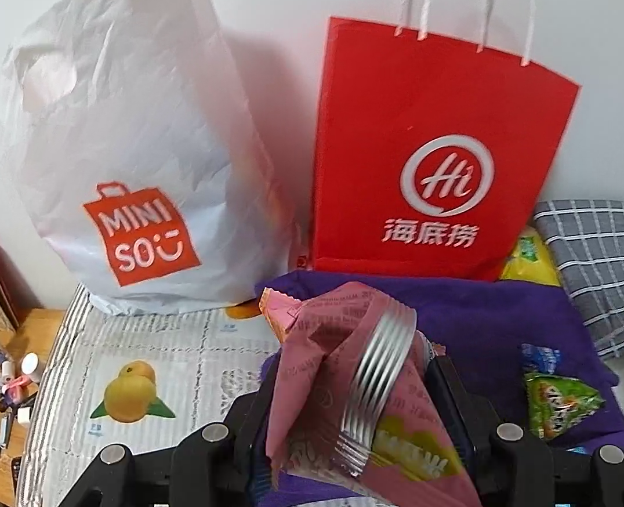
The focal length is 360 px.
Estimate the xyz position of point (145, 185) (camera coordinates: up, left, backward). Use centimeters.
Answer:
(5.1, 12.6, -24.4)

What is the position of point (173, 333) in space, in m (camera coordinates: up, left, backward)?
(-0.078, 0.143, -0.338)

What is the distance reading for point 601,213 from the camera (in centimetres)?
40.1

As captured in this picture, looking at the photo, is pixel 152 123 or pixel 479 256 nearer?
pixel 152 123

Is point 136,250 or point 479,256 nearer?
point 136,250

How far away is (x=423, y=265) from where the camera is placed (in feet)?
1.197

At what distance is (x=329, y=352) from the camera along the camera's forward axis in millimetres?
82

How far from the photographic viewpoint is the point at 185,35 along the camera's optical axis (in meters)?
0.188

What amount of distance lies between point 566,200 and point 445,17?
305 mm

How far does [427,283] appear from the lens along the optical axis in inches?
14.29

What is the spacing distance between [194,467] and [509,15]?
43.1 cm

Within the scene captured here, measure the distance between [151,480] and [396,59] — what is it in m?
0.270

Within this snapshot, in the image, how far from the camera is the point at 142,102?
19.4 cm

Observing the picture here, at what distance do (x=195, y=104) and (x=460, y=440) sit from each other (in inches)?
9.12

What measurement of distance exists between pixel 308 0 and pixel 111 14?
0.200 meters

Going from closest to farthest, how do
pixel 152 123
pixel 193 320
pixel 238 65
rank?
1. pixel 152 123
2. pixel 238 65
3. pixel 193 320

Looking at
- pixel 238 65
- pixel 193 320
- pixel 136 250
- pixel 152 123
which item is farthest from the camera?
pixel 193 320

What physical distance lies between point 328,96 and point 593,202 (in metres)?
0.432

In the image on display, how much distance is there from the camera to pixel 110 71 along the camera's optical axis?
0.553ft

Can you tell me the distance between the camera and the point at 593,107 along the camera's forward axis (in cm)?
33.3

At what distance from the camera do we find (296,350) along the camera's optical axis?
3.20 inches

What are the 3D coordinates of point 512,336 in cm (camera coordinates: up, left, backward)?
(-9.0, -21.8, -34.0)

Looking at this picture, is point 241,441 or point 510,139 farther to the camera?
point 510,139
